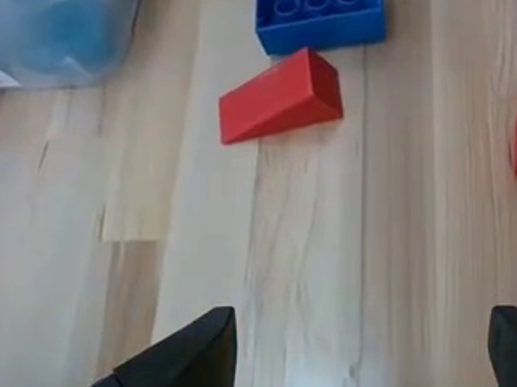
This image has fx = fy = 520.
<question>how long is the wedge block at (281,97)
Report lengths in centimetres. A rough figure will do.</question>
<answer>6</answer>
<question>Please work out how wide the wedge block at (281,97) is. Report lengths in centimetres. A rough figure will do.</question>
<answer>3</answer>
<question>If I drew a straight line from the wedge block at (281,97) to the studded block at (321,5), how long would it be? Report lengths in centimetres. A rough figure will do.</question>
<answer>5</answer>
